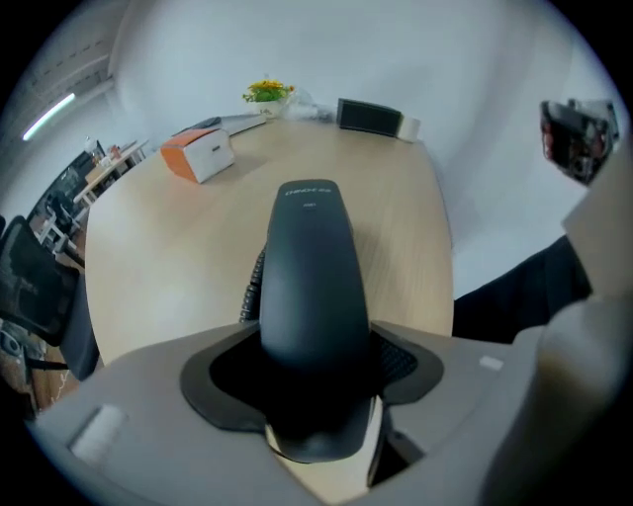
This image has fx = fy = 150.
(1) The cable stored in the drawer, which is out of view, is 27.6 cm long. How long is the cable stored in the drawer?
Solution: The cable stored in the drawer is 27.6 cm long.
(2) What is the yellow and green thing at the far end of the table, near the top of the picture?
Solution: It is a small bunch of yellow flowers with green leaves.
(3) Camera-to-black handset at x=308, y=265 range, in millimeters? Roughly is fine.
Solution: around 96 mm
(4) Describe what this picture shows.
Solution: A wide-angle view from a gripper shows a dark handset with a coiled cord in front of a light wooden table that has a box and flowers on it, in an office-like room.
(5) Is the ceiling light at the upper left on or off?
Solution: Switched on
